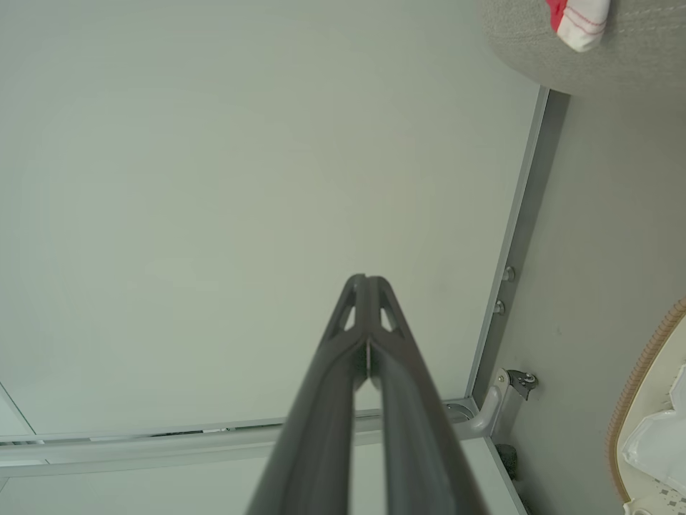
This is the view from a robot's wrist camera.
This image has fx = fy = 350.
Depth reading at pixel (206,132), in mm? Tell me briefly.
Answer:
Around 649 millimeters.
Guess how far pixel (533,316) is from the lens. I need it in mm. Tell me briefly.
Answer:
Close to 775 millimeters.
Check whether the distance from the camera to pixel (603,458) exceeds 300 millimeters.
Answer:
Yes.
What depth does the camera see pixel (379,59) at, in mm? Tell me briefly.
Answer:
It's about 607 millimeters away.
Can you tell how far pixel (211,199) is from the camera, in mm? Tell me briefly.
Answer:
Maybe 699 millimeters.
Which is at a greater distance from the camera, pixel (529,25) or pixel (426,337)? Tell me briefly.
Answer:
Pixel (426,337), I'd say.
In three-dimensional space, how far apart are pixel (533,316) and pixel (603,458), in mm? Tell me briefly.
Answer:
305 millimeters or so.
